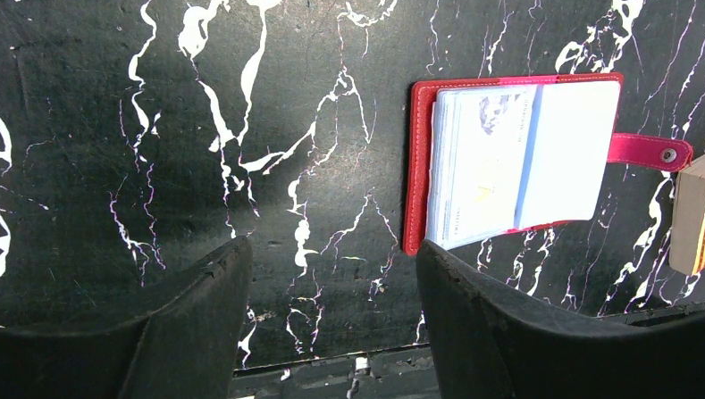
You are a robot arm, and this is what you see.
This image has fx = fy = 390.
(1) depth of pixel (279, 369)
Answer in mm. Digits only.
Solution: 243
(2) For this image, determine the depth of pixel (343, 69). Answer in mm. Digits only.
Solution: 191
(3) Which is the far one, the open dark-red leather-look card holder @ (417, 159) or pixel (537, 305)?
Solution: open dark-red leather-look card holder @ (417, 159)
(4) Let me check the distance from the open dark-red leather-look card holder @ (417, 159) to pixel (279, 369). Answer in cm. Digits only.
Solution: 16
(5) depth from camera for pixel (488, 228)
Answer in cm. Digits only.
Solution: 25
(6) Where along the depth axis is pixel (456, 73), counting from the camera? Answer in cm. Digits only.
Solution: 22
